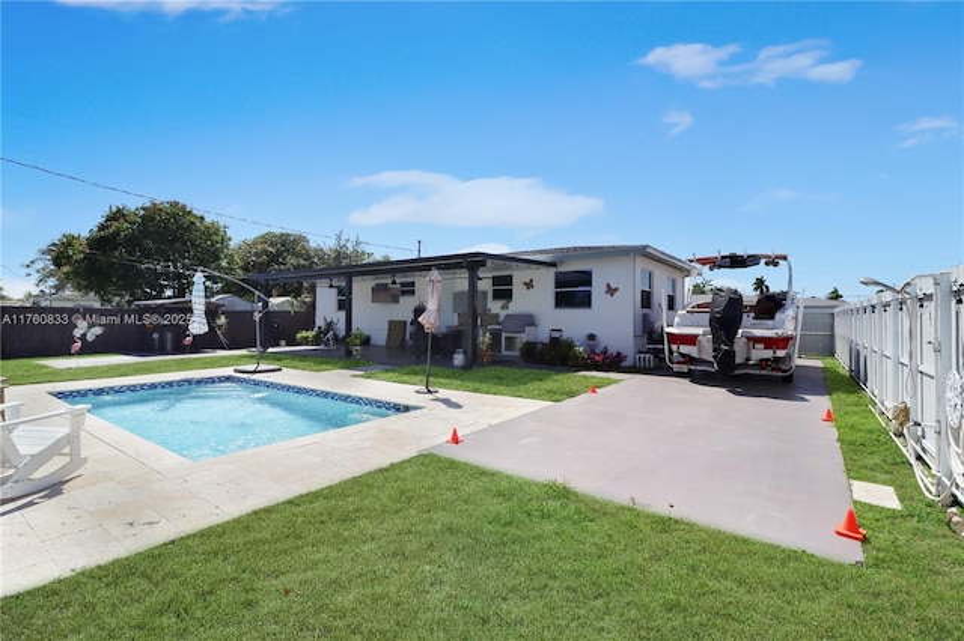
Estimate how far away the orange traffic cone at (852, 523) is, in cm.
296.9
